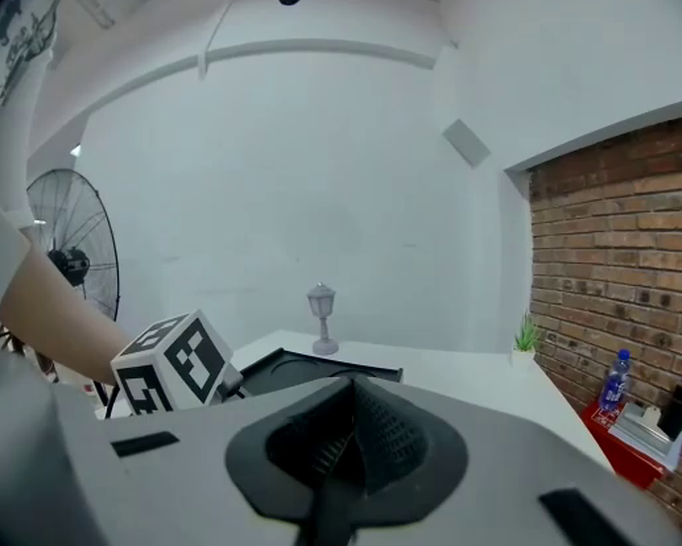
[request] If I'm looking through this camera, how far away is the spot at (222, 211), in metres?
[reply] around 0.83 m
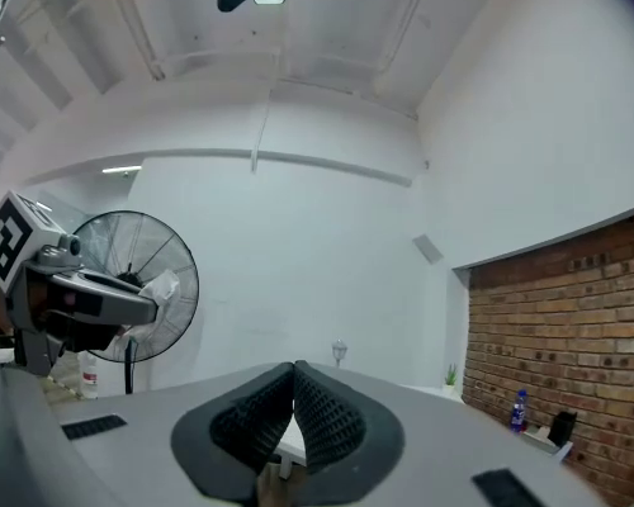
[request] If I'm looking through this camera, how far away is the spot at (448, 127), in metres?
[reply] around 1.43 m
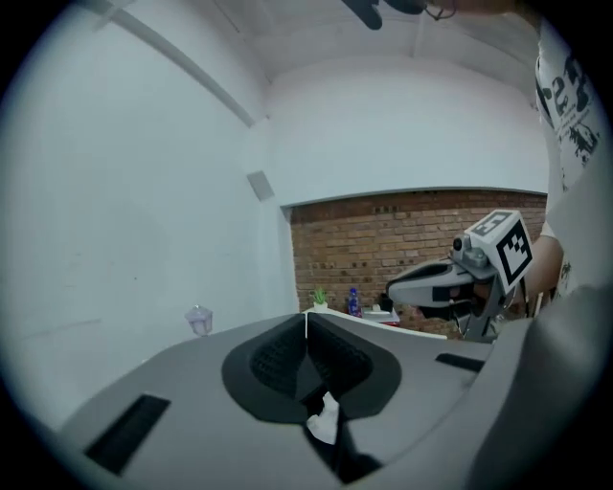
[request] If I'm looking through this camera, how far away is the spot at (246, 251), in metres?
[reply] around 1.06 m
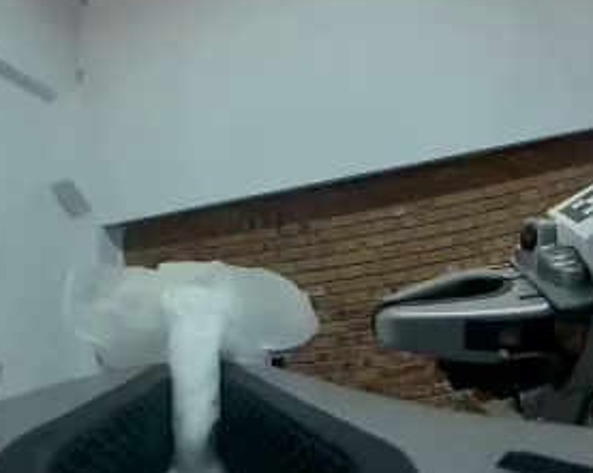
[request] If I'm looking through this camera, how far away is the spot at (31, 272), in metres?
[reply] around 1.21 m
